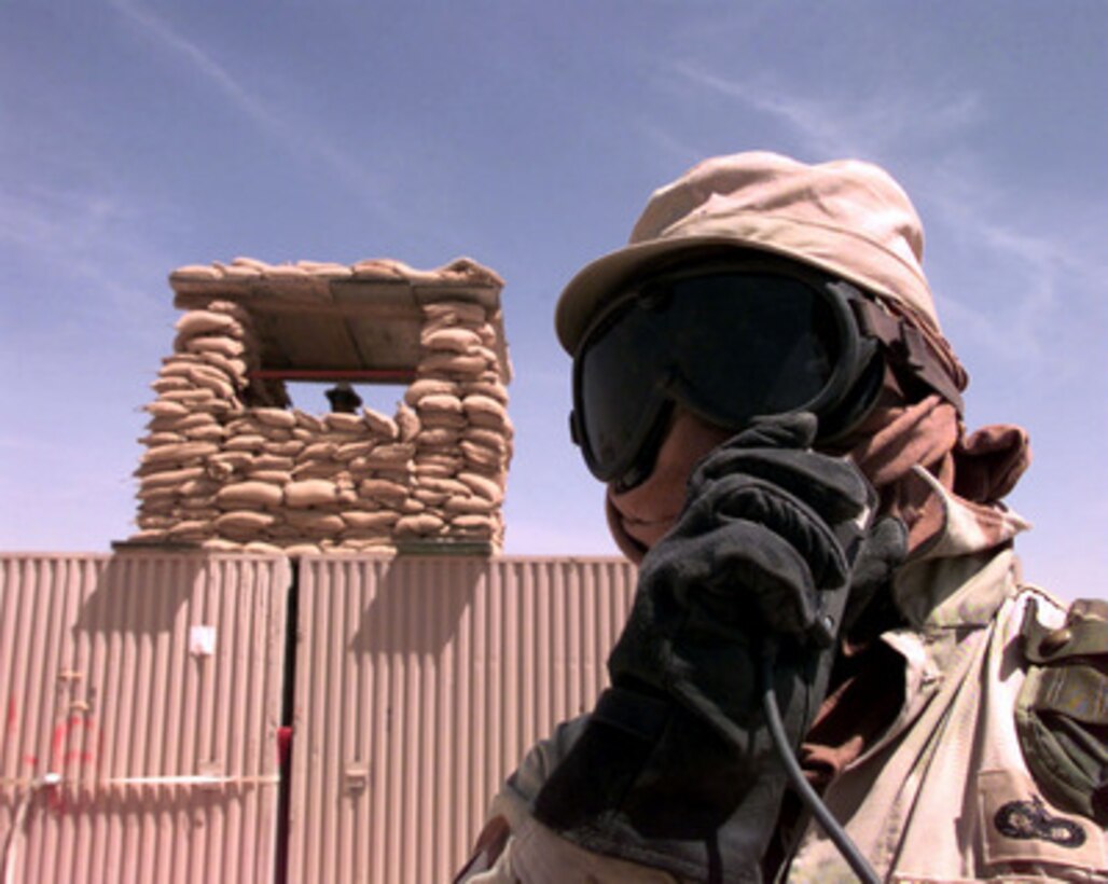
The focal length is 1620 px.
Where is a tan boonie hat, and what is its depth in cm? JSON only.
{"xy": [775, 222], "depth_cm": 106.2}
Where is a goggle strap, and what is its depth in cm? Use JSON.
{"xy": [906, 349], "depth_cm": 104.0}
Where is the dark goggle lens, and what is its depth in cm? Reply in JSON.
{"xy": [702, 358], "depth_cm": 104.9}
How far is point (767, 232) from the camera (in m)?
1.055
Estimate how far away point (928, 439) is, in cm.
104.0
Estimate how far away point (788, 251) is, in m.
1.044
